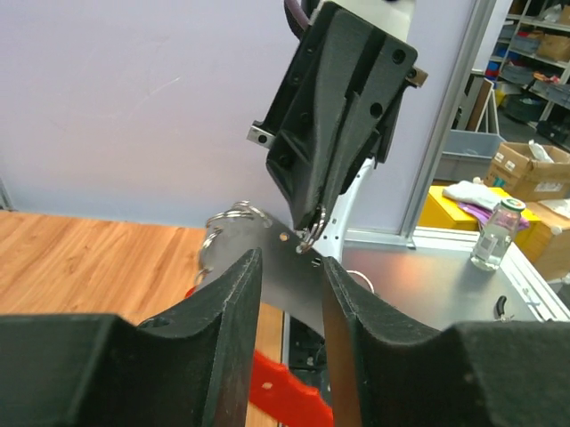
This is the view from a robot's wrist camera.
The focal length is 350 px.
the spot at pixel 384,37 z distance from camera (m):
0.190
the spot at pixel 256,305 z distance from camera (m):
0.133
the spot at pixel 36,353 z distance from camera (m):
0.032
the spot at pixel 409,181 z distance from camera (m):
0.820
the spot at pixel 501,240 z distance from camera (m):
0.764
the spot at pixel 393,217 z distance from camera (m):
0.875
